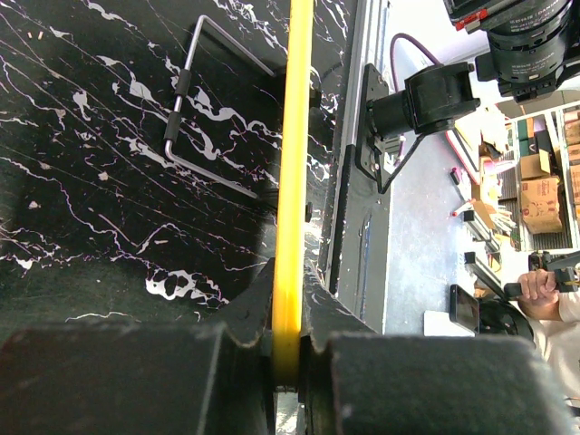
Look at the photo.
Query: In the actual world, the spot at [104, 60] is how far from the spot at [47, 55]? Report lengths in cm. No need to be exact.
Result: 4 cm.
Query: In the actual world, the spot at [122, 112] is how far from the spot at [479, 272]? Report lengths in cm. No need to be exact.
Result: 88 cm.
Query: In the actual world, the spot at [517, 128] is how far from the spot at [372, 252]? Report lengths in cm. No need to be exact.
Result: 399 cm.
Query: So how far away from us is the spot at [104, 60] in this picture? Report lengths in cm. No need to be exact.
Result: 27 cm.
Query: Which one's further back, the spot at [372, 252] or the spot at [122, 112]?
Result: The spot at [372, 252].
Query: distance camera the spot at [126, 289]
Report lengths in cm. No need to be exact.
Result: 26 cm.
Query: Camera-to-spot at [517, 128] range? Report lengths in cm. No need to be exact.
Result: 366 cm.
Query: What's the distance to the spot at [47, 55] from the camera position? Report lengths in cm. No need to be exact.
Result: 24 cm.
